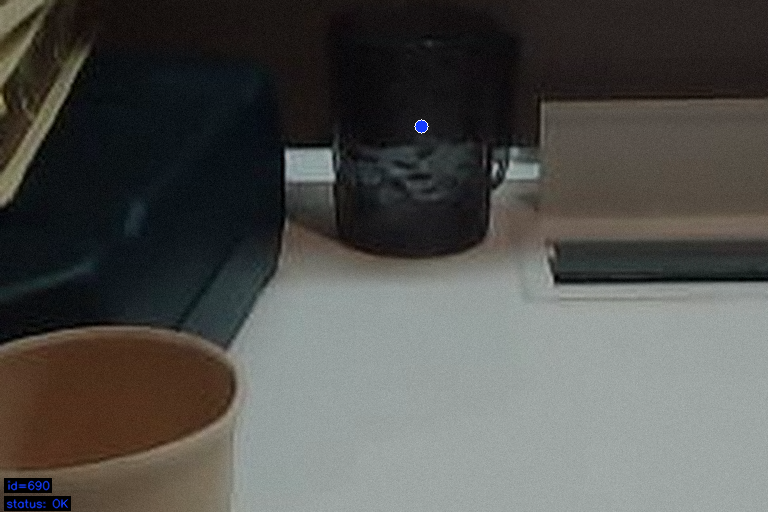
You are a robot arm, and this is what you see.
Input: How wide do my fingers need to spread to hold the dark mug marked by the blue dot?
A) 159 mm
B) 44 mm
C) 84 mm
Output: C
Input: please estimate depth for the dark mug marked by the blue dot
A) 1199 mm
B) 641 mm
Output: B
